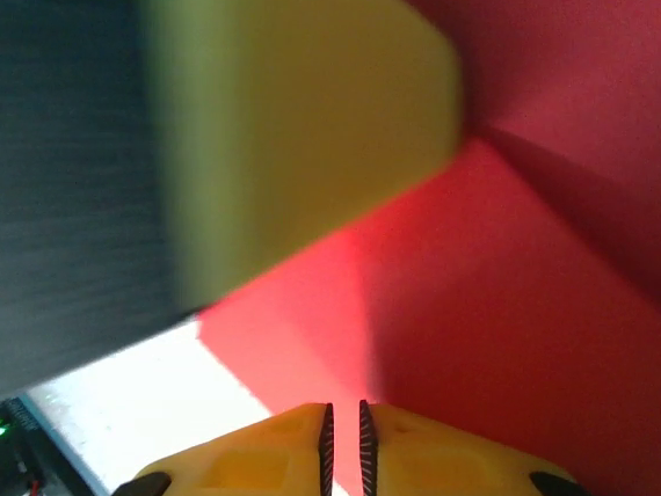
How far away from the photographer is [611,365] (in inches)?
2.51

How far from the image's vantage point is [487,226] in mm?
69

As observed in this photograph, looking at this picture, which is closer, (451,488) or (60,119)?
(60,119)

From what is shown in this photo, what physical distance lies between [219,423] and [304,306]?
7.1cm

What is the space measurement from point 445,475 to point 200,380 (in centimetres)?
10.0

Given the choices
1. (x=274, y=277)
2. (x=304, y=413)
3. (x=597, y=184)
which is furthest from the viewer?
(x=274, y=277)

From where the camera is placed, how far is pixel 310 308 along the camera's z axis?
10.2cm

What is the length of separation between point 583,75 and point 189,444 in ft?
0.56

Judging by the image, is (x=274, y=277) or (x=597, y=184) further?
(x=274, y=277)

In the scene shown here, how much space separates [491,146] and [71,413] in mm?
290

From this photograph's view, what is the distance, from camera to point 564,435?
0.235 ft

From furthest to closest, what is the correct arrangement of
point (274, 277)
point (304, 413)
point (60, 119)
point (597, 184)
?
point (274, 277)
point (304, 413)
point (597, 184)
point (60, 119)

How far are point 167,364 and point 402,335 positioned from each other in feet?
0.34

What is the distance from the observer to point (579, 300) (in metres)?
0.06

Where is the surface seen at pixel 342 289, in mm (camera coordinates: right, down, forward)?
(3, 8, 93)

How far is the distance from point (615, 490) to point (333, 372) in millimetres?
57

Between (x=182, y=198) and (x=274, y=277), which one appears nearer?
(x=182, y=198)

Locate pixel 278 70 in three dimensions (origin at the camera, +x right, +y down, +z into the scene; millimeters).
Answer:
(-4, -14, 36)

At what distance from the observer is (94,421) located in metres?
0.24

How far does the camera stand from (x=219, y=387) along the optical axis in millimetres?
140

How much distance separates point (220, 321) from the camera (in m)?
0.13

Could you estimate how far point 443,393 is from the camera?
0.279ft

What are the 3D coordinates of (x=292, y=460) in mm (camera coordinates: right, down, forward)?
(-5, 31, 66)
